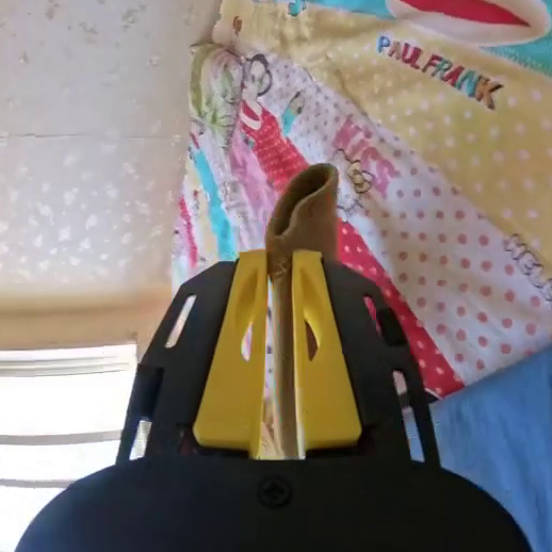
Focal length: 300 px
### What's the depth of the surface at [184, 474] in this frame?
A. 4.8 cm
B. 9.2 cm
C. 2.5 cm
A. 4.8 cm

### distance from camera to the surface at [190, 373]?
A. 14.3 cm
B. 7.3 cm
B. 7.3 cm

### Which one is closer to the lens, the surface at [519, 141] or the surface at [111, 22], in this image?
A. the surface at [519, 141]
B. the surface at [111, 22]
A. the surface at [519, 141]

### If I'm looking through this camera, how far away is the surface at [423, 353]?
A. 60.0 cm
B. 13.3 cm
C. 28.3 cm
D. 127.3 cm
C. 28.3 cm

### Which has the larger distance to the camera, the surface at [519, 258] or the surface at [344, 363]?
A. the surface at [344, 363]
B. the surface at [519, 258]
B. the surface at [519, 258]

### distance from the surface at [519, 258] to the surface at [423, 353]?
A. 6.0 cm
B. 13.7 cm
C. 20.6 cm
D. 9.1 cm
B. 13.7 cm

